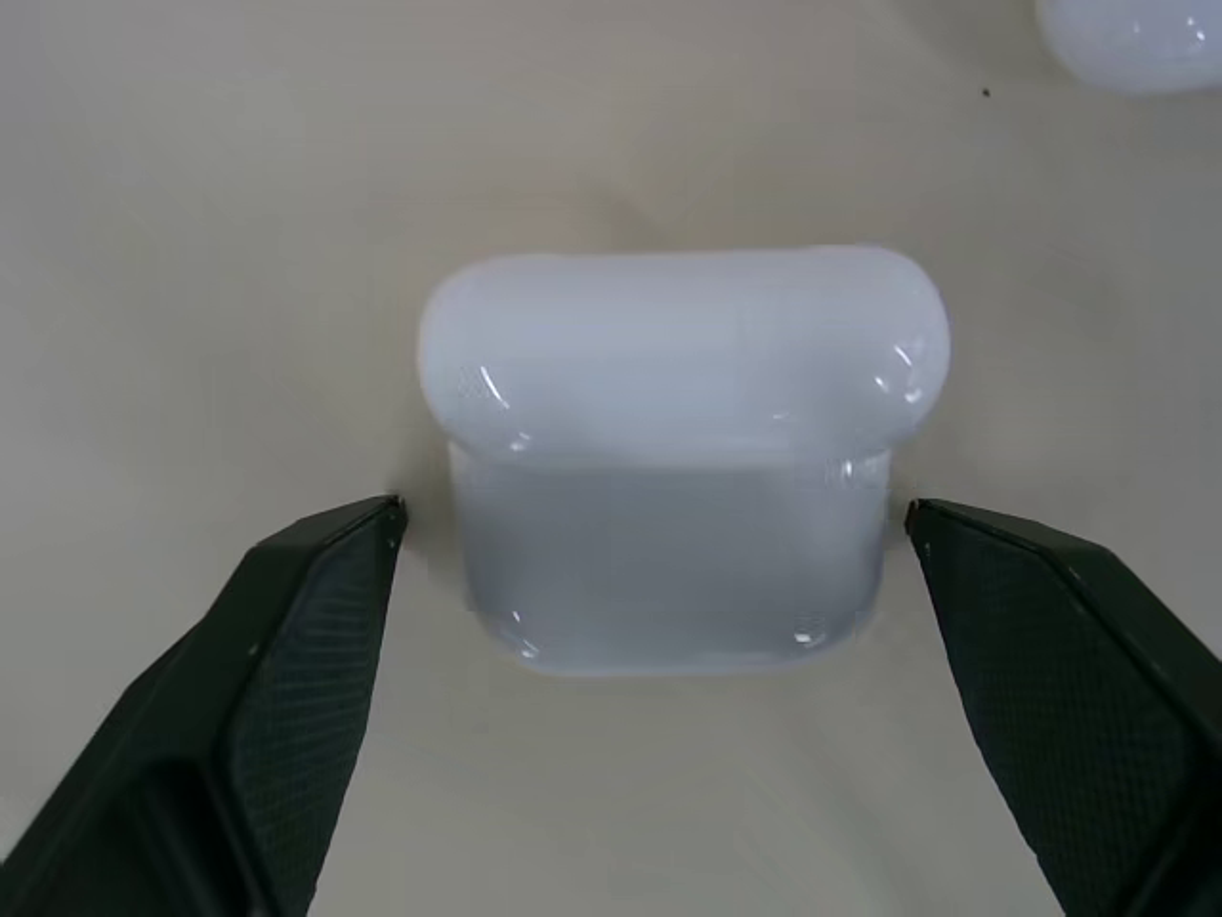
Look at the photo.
1. What width must the gripper clear to close on the white case at (678, 461)? Answer in m. Just the number.
0.048
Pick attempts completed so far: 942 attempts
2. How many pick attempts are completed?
So far, 942 attempts have been completed.
3. What depth does the camera see the white case at (678, 461) at? Answer in m. Just the number.
0.076
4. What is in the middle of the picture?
A glossy white rounded case
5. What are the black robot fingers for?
They are used for gripping and picking up objects.
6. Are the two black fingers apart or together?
Apart
